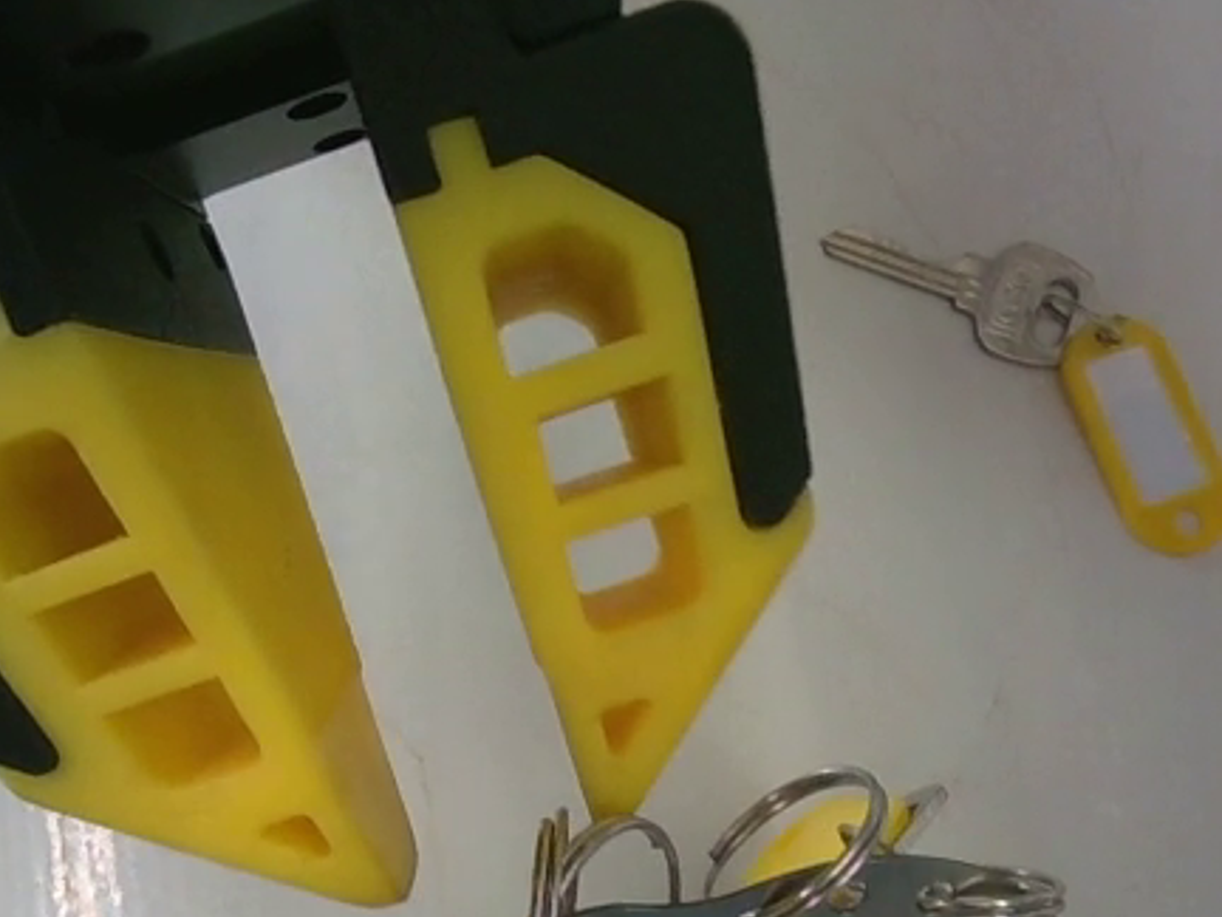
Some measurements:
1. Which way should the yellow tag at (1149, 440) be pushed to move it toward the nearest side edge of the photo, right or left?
Right
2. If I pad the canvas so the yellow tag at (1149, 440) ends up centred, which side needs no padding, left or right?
Left
